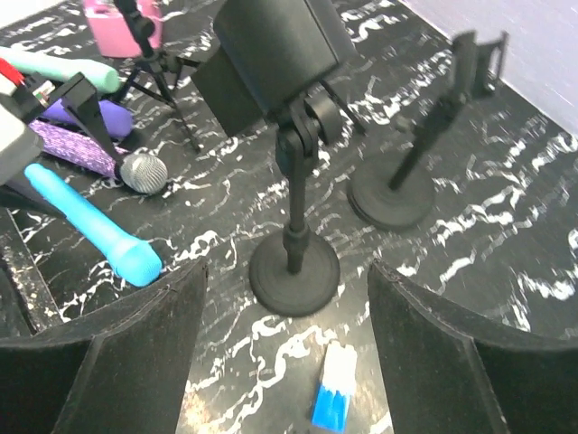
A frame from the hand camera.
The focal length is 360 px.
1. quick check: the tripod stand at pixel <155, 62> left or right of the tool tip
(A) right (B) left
(B)
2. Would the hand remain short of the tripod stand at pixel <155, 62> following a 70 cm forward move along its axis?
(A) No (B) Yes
(A)
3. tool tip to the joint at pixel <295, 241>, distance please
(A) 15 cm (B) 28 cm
(A)
